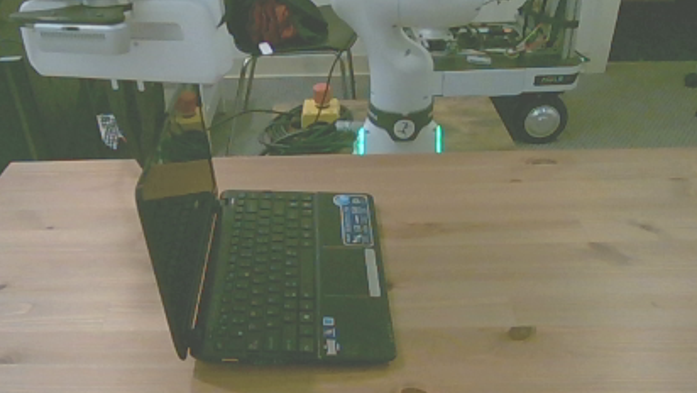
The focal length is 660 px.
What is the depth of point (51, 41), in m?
0.606
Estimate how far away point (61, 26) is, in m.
0.597
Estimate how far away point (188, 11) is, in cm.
54.6
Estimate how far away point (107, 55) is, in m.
0.594
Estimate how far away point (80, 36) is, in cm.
59.3
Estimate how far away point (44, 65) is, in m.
0.623
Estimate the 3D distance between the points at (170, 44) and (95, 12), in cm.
6.7
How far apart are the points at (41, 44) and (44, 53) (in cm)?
0.8
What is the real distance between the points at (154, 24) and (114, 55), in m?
0.054
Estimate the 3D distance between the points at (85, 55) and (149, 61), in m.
0.067
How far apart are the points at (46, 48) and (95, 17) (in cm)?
6.6
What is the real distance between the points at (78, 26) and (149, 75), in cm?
7.8
